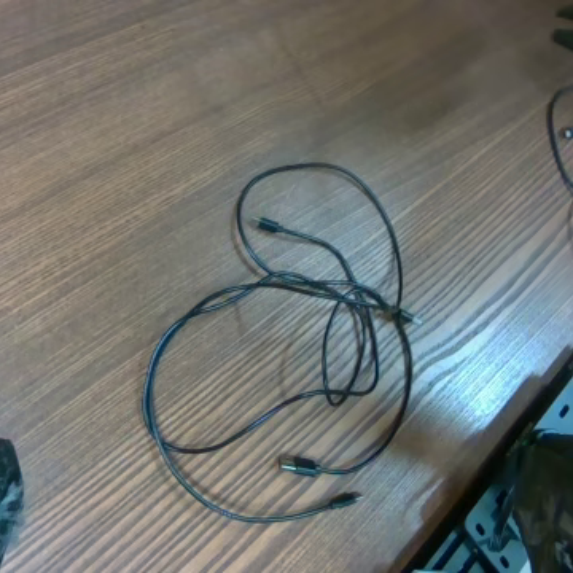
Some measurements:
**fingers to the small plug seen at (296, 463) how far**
around 13.0 inches

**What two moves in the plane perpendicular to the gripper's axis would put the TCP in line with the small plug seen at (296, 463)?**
0.7 inches right / 9.1 inches down

